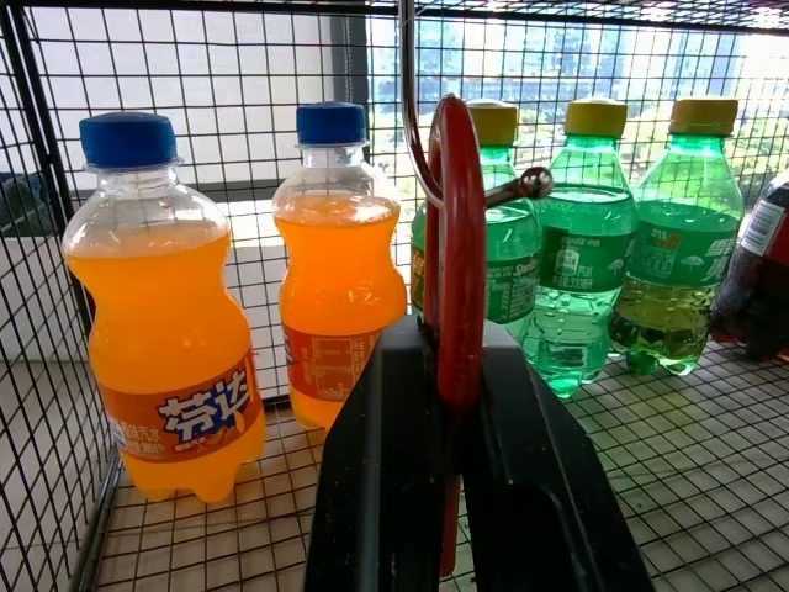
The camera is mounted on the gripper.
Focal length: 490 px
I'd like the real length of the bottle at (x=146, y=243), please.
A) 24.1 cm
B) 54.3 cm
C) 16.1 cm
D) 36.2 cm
C
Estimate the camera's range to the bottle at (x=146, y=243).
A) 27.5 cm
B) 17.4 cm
B
